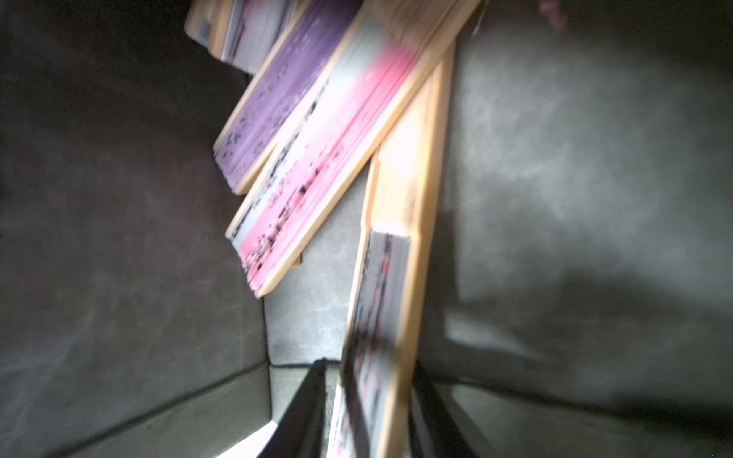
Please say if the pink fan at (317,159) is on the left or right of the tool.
Left
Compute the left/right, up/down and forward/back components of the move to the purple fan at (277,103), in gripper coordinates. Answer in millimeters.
Left by 39 mm; up by 83 mm; forward by 59 mm
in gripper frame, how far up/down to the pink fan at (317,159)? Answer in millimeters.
Up by 65 mm
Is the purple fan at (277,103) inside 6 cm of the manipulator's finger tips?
No
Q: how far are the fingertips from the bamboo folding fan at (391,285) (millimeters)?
About 35 mm
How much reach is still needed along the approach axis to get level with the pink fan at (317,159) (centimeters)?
About 3.7 cm
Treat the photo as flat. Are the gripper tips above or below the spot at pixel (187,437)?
Above
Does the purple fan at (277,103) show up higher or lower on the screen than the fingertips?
Higher
